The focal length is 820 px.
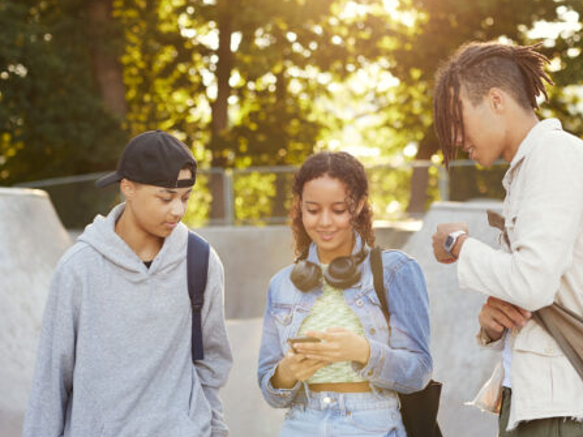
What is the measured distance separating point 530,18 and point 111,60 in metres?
12.3

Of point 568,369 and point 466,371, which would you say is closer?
point 568,369

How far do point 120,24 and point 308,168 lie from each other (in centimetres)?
2190

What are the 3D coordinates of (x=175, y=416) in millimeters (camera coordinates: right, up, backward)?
(-414, -709, -2943)

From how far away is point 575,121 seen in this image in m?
25.8

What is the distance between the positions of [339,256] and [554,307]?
1.02 m

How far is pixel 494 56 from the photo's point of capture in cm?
239

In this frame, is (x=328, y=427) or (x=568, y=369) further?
(x=328, y=427)

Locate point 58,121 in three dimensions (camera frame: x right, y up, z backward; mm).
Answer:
(-6199, 2563, -22231)

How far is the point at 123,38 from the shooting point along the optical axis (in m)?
23.6

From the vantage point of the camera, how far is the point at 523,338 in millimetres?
2308

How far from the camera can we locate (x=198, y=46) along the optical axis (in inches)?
1030

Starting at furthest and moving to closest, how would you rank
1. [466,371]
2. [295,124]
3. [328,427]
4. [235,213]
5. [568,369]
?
[295,124] → [235,213] → [466,371] → [328,427] → [568,369]

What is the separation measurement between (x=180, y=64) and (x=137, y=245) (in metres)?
24.6

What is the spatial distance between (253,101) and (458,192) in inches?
441

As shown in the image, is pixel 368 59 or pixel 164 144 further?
pixel 368 59

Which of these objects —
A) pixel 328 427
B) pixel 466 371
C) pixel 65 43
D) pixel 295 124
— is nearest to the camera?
pixel 328 427

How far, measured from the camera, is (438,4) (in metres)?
25.0

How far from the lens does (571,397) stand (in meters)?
2.21

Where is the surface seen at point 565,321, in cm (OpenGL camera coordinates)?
(75, -28, -221)

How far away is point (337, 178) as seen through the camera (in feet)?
9.91

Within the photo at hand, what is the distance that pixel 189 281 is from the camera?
305 cm

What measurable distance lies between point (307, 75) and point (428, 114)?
4.30 meters
